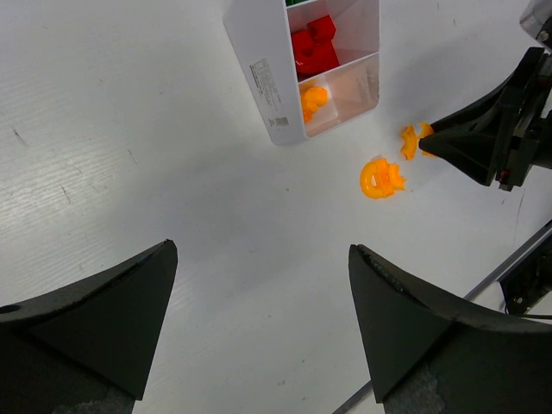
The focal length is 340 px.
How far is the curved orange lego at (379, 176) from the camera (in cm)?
43.6
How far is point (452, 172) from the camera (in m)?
0.479
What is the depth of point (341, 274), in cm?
41.3
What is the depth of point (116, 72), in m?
0.301
